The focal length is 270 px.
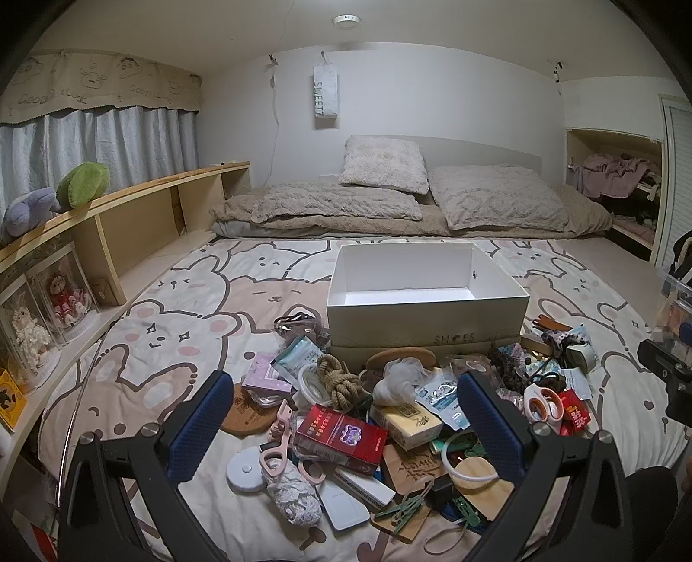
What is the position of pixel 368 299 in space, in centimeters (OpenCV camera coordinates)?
(5.5, 0.7, 58.6)

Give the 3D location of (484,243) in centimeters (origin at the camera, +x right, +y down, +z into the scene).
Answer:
(50.8, -19.1, 84.9)

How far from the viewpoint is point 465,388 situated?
0.096 metres

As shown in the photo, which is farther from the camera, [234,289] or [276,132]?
[276,132]

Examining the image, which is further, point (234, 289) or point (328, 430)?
point (234, 289)

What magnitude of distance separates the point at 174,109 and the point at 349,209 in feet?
3.498

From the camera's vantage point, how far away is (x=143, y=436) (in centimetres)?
5.6

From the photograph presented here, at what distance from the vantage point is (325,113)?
104.5 cm

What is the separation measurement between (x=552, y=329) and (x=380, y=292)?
38.8 cm

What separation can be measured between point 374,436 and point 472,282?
44.9 centimetres

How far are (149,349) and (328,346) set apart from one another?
14.07 inches

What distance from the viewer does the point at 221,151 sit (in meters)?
1.228

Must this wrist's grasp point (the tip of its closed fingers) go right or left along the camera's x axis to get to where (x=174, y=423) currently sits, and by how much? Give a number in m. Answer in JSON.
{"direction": "left", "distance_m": 0.055}

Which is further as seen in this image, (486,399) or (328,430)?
(328,430)

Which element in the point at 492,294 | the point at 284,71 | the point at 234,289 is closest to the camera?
the point at 492,294

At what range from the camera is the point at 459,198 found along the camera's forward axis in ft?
3.181

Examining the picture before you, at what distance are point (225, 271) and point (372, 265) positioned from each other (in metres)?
0.438

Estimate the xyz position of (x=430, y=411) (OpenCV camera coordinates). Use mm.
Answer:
(100, 132, 274)

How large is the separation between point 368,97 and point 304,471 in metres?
1.462

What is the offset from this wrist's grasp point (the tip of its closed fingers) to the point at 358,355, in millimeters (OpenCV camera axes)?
(23, 51, 250)

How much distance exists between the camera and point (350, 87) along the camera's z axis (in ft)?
3.421

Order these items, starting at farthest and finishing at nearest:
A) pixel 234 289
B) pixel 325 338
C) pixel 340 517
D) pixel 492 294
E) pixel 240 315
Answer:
1. pixel 234 289
2. pixel 240 315
3. pixel 492 294
4. pixel 325 338
5. pixel 340 517

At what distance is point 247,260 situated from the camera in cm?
79.8

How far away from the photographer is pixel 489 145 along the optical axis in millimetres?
1124

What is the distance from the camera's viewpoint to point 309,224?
0.963 m

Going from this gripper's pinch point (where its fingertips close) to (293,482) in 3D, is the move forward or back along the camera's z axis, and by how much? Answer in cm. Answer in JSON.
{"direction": "forward", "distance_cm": 7.3}

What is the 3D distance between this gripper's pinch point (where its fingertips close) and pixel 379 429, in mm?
174
